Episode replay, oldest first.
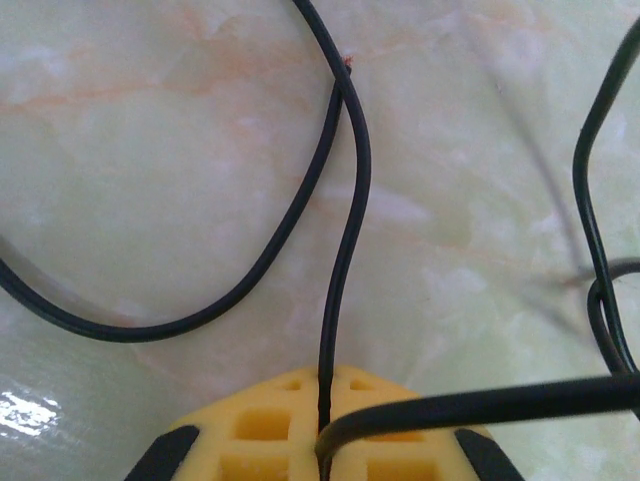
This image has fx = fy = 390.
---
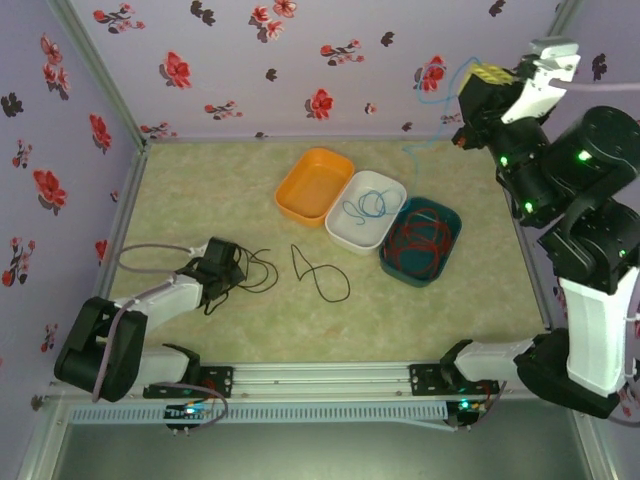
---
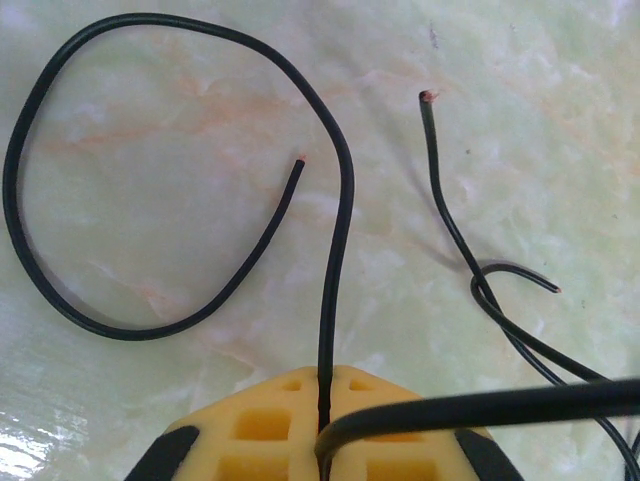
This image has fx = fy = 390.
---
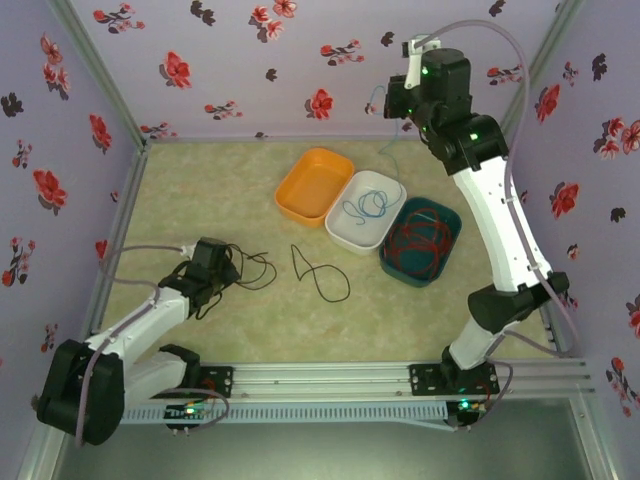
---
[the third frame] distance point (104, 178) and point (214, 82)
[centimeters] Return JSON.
{"answer_cm": 4.8}

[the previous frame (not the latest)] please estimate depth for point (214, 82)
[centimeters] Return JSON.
{"answer_cm": 13.2}

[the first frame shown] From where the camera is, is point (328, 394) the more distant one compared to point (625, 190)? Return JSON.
{"answer": false}

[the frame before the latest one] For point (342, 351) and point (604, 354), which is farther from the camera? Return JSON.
{"answer": "point (604, 354)"}

